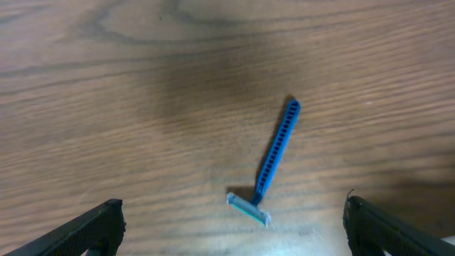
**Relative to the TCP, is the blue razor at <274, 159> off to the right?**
Yes

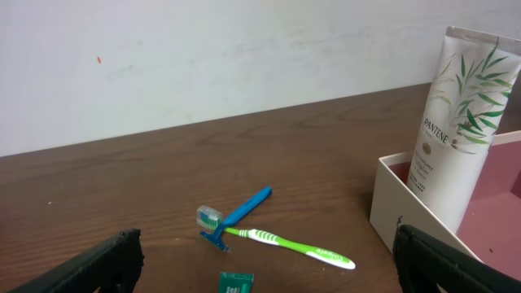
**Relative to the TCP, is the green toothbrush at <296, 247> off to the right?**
Yes

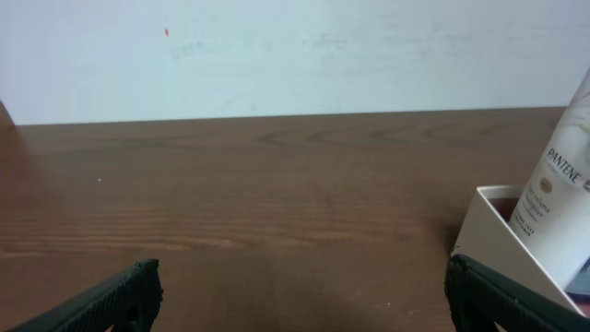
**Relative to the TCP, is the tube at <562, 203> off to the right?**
Yes

